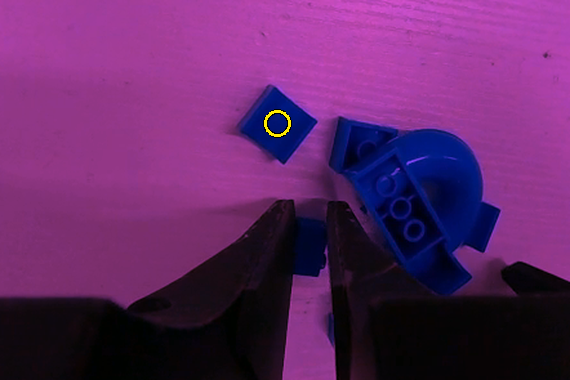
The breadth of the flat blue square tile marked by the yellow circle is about 1.7 centimeters.
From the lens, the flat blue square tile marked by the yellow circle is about 14.1 centimeters away.
